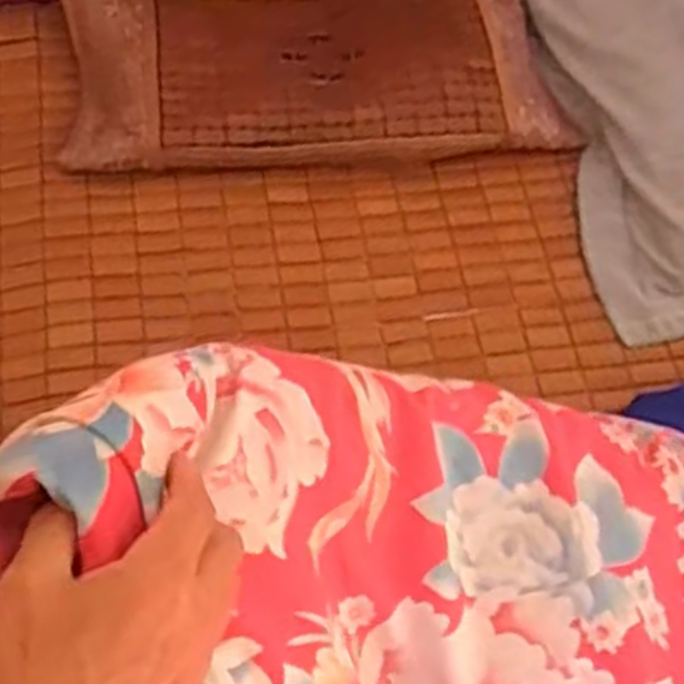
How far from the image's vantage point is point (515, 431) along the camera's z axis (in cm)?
54.0

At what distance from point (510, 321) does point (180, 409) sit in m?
0.558

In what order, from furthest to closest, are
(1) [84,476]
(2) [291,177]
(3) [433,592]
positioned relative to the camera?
(2) [291,177] > (3) [433,592] > (1) [84,476]

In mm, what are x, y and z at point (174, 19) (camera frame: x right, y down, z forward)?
(-163, -315, 968)

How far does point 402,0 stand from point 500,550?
26.14 inches

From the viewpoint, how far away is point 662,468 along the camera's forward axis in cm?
57.8

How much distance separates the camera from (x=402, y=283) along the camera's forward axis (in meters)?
0.923

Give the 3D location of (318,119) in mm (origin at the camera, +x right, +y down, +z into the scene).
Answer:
(-22, -206, 933)

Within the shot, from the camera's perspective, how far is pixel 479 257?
3.101ft

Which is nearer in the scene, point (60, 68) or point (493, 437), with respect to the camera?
point (493, 437)

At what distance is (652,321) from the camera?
92.8 cm

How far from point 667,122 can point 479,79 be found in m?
0.174

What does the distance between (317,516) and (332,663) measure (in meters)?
0.064

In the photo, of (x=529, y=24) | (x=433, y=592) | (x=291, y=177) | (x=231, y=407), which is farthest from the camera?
(x=529, y=24)

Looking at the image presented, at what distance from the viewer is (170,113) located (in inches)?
36.00

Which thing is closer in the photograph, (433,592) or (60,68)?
(433,592)

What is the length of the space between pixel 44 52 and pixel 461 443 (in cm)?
68.1

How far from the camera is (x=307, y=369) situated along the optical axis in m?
0.478

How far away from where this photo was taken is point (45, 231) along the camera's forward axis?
89.3 centimetres

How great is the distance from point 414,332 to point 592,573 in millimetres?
401

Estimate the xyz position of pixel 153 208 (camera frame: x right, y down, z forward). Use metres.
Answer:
(-0.173, -0.123, 0.918)

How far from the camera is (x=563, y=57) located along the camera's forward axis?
3.327 ft

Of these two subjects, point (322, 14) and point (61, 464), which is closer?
point (61, 464)
